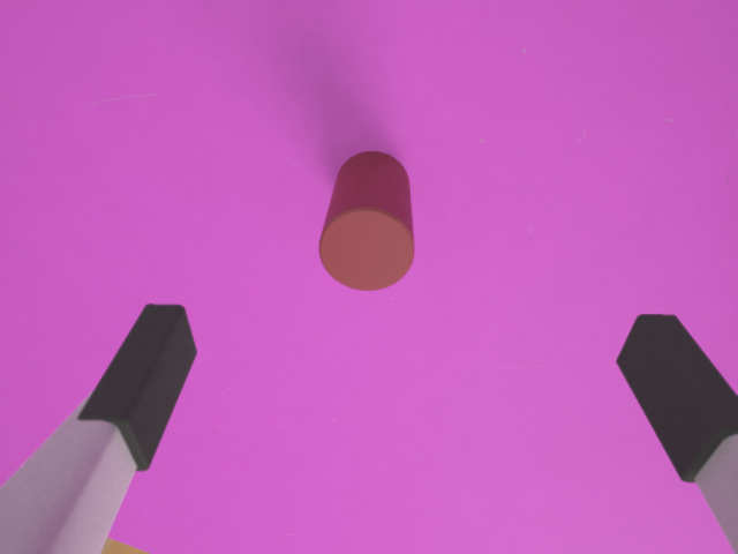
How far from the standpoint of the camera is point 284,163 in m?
0.197

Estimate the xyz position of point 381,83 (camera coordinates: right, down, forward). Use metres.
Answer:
(0.005, -0.073, 0.178)

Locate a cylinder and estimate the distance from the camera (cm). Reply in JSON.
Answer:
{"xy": [369, 223], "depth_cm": 14.8}

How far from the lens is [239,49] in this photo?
6.85 inches

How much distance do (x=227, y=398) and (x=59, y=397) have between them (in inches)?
4.06

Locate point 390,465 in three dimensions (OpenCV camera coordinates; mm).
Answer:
(14, 122, 305)

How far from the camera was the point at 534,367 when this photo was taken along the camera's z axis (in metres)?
0.253

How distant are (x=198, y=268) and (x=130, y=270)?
3.4 cm

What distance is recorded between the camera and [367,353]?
0.253 meters

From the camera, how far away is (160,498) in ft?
1.106

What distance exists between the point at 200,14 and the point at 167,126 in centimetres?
4.5

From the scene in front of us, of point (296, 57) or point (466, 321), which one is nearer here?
point (296, 57)

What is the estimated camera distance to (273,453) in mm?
303

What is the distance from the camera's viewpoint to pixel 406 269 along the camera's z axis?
157 millimetres

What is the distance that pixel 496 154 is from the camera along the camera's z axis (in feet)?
0.627

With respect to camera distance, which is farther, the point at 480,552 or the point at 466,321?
the point at 480,552

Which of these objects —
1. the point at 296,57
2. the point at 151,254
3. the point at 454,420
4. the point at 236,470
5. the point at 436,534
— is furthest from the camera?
the point at 436,534

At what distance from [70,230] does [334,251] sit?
5.65 inches
